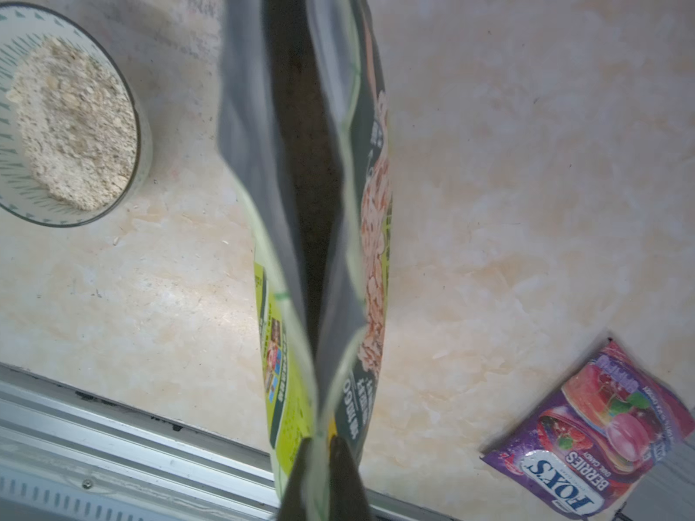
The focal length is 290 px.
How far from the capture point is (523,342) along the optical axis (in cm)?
28.3

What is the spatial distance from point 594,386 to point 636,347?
62 millimetres

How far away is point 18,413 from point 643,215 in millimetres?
600

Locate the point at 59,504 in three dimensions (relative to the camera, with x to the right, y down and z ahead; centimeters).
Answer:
(-30.7, 24.2, 27.9)

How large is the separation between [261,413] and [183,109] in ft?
0.864

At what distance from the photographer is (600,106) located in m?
0.249

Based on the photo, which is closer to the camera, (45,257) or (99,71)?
(99,71)

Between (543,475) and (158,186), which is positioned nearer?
(158,186)

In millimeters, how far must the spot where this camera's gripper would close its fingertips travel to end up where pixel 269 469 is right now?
257

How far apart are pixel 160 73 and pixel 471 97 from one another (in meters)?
0.243

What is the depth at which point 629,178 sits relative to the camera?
0.261m

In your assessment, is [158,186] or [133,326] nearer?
[158,186]

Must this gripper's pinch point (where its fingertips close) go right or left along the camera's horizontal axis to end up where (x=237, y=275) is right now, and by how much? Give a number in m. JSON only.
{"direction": "left", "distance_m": 0.094}

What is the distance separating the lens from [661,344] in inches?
11.55

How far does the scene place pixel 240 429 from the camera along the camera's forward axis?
0.283 meters

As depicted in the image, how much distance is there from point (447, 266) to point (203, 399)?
0.262 meters

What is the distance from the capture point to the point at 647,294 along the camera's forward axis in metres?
0.282

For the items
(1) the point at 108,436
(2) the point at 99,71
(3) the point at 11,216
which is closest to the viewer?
(2) the point at 99,71

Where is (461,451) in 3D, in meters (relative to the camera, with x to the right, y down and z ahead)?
(0.117, 0.186, 0.302)

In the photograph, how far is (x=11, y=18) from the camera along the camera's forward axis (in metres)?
0.163

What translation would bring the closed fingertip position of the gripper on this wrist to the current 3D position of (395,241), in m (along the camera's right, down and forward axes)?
(0.045, -0.069, 0.165)

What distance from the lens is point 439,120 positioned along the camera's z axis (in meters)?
0.243

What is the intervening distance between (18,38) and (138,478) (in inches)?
13.96

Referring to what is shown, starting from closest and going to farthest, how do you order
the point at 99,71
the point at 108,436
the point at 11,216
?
the point at 99,71
the point at 11,216
the point at 108,436

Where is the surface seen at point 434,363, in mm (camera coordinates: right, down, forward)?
(82, 93, 282)

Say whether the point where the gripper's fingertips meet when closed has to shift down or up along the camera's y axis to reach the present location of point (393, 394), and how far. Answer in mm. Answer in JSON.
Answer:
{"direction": "down", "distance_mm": 68}

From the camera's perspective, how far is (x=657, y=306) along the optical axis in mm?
285
